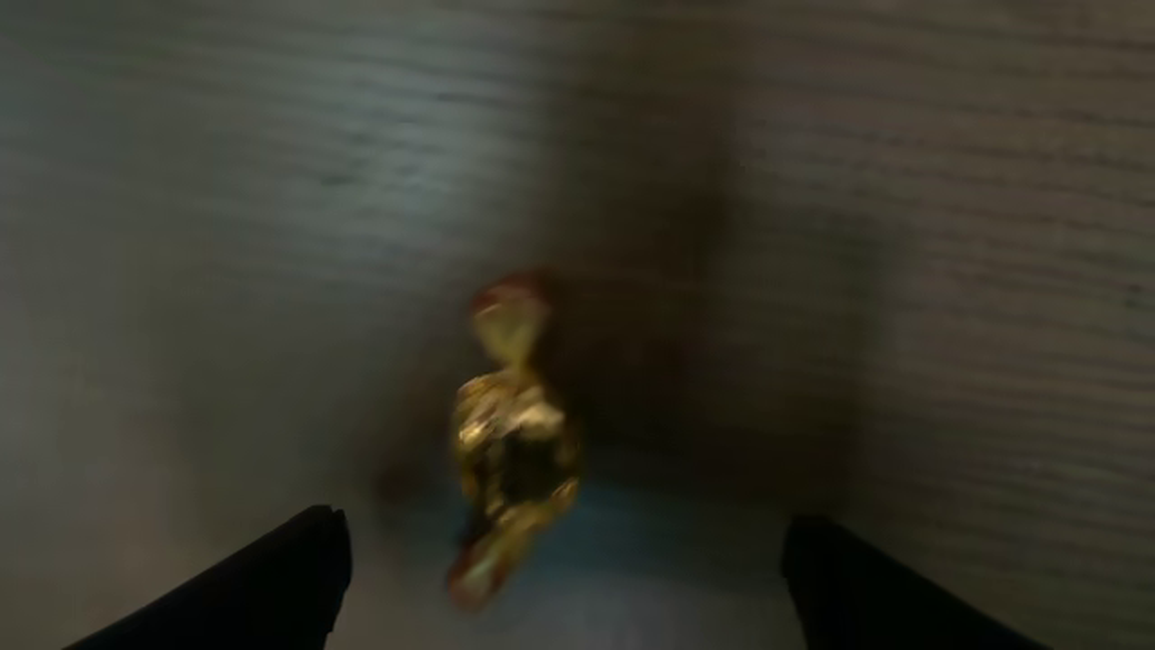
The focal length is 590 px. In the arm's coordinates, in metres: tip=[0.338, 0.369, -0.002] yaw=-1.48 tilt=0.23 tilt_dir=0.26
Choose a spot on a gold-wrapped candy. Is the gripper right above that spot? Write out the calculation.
Gold-wrapped candy: pixel (509, 454)
Going straight down, the gripper lands at: (578, 489)
Error right in the image ≈ -0.010 m
Error up in the image ≈ 0.013 m
Image right, in the arm's axes = (cos(yaw), sin(yaw)) = (cos(-1.48), sin(-1.48)) = (0.091, -0.996)
Image up, in the arm's axes = (-sin(yaw), cos(yaw)) = (0.996, 0.091)
Move = error right · image right + error up · image up = -0.010 · (0.091, -0.996) + 0.013 · (0.996, 0.091) = (0.012, 0.011) m
Target = tip + move = (0.338, 0.369) + (0.012, 0.011) = (0.350, 0.380) m
Distance to move = √(0.012² + 0.011²) = 0.016 m
Lined up (within 0.02 m)? 0.016 < 0.02, so yes
